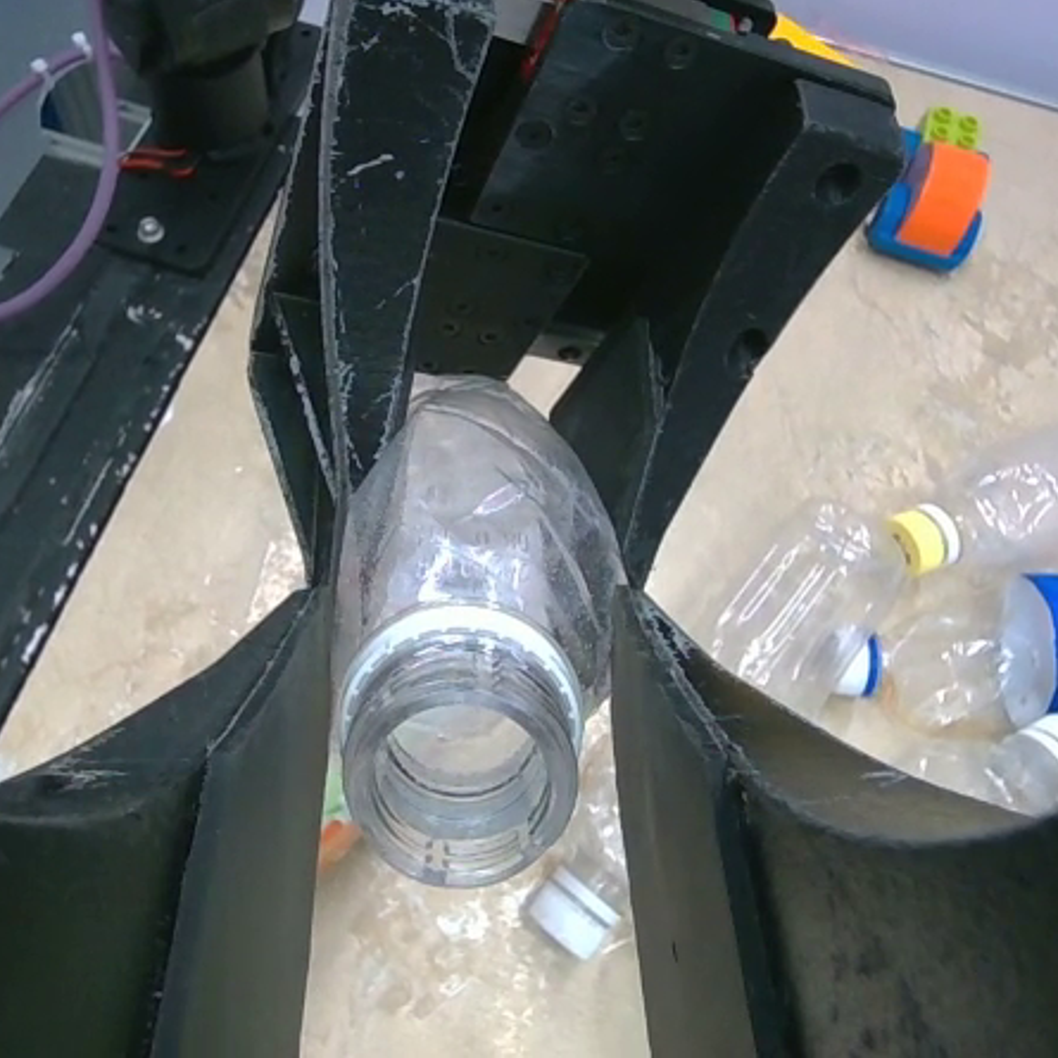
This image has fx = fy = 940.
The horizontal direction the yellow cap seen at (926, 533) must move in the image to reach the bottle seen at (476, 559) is left.
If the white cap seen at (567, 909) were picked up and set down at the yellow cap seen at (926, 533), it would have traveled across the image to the right.
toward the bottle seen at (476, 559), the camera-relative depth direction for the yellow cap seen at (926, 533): closer
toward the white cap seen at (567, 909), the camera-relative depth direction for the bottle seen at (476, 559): farther
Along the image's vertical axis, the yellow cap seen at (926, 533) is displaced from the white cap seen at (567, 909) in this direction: up.
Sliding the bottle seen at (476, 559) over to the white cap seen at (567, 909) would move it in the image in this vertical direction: down.
